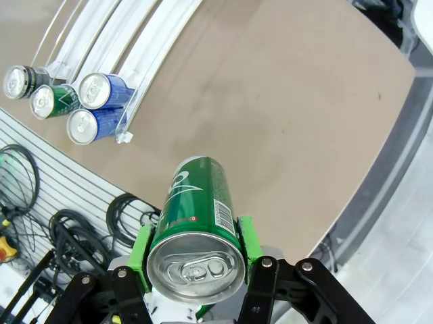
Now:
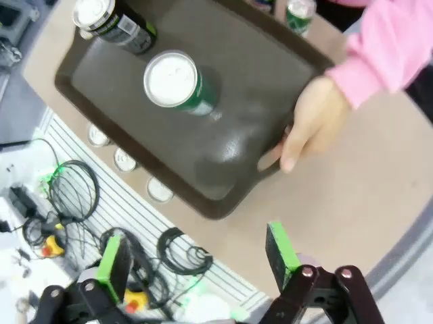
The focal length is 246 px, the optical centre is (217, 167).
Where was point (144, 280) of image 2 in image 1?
[102, 264]
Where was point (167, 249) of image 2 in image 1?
[118, 222]
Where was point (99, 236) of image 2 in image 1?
[47, 224]
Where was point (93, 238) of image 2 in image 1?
[42, 228]
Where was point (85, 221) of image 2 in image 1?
[30, 211]
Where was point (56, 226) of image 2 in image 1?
[3, 224]
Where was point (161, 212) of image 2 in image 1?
[98, 172]
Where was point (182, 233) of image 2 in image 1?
[132, 198]
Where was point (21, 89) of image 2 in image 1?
out of view
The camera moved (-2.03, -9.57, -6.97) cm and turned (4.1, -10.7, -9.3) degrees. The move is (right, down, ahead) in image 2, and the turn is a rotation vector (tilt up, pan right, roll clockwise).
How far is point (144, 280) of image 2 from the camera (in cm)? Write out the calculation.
Same point in image 1: (102, 264)
Lens distortion: too large to triangulate
Depth: about 77.0 cm
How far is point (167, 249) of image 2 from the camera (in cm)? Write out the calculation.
Same point in image 1: (118, 222)
Lens distortion: too large to triangulate
Depth: about 75.1 cm
